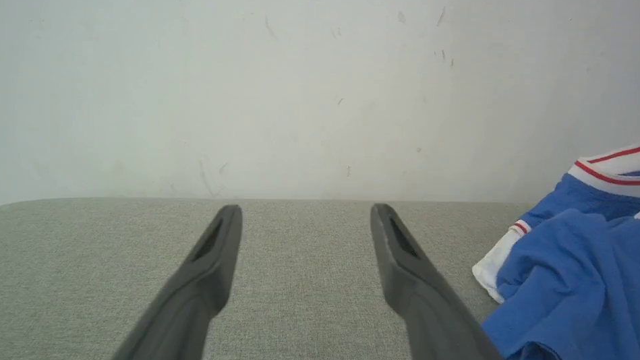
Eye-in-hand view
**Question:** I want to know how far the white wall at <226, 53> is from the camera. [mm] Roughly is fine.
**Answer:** 509 millimeters

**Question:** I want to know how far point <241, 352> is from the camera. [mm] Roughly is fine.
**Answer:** 239 millimeters

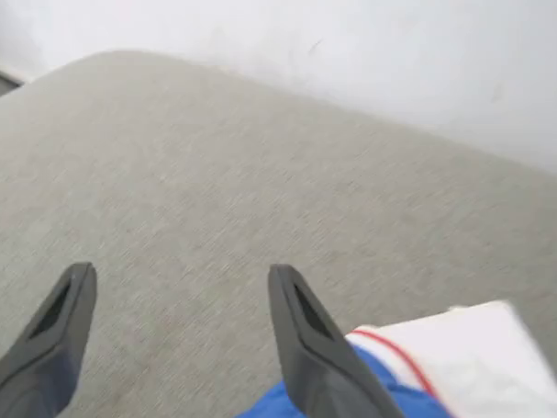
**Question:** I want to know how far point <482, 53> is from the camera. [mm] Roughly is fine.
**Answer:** 503 millimeters

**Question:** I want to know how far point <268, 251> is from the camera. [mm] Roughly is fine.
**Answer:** 312 millimeters

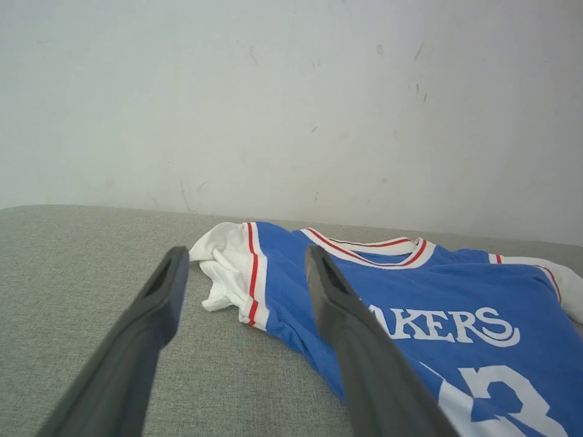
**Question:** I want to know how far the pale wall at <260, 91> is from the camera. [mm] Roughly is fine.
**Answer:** 501 millimeters

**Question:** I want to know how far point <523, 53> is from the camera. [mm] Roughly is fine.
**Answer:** 515 millimeters

